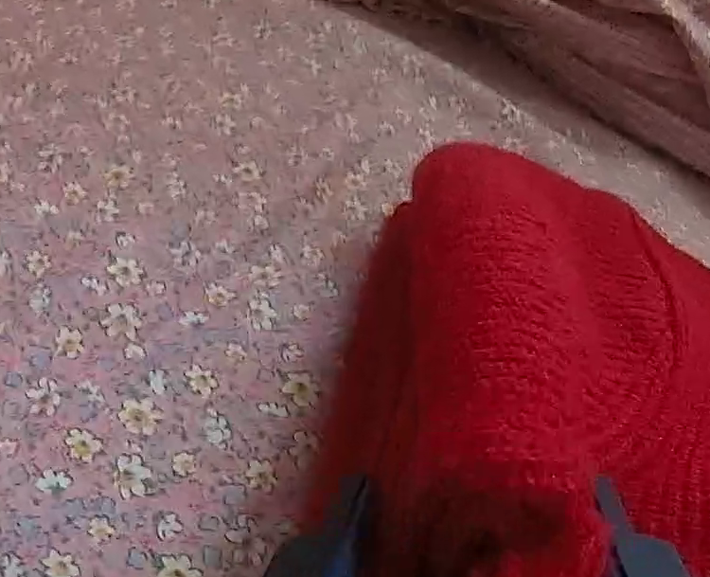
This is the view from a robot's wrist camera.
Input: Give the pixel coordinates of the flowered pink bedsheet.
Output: (2, 274)
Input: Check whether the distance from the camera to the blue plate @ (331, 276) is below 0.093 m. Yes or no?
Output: Can't see any blue plate
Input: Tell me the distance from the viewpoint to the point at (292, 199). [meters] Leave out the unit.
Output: 0.226
